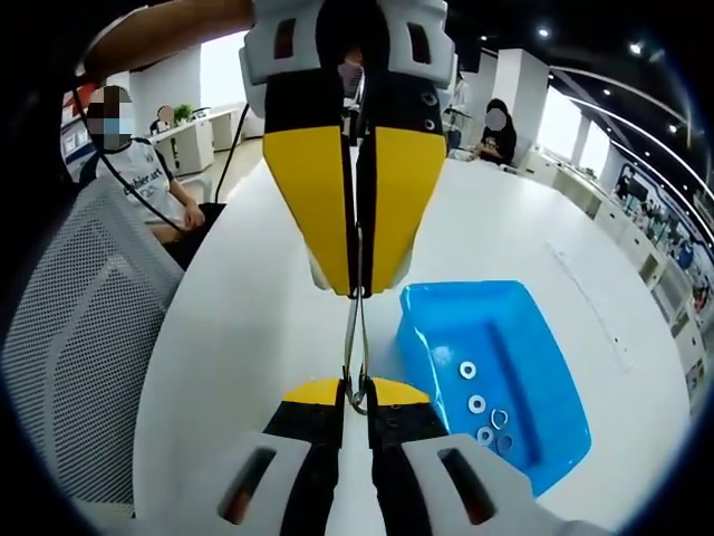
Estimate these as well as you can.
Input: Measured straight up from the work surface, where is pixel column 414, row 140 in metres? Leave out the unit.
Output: 0.16
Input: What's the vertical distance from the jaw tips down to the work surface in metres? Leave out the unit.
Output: 0.04
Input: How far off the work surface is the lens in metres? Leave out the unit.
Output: 0.17
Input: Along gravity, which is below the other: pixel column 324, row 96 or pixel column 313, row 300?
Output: pixel column 313, row 300
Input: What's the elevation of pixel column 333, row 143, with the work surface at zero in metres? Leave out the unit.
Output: 0.16
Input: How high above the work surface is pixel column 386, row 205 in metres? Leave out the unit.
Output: 0.14
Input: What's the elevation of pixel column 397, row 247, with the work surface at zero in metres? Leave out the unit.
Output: 0.13
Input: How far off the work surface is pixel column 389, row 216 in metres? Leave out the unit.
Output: 0.14
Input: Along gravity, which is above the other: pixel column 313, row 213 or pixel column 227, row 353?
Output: pixel column 313, row 213
